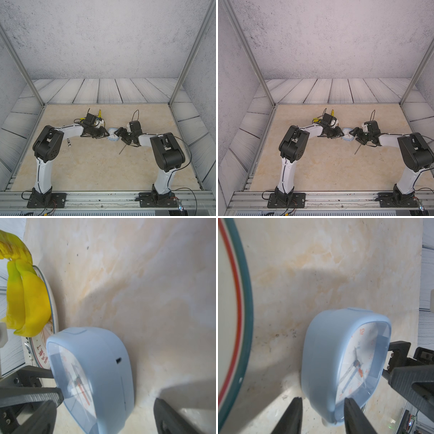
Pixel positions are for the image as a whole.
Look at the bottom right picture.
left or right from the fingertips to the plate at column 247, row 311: left
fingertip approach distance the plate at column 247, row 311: 0.010 m
